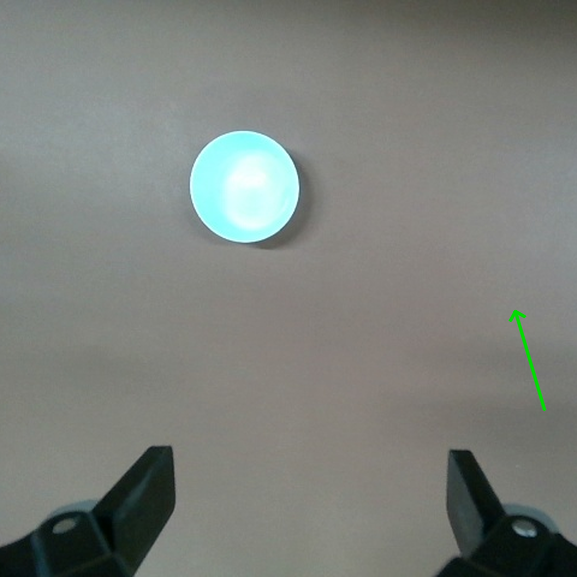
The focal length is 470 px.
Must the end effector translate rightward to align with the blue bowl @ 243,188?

no

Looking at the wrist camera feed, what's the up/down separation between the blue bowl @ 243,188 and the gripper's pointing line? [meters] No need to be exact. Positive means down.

-0.13

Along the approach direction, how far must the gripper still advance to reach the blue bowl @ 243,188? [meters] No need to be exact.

0.40

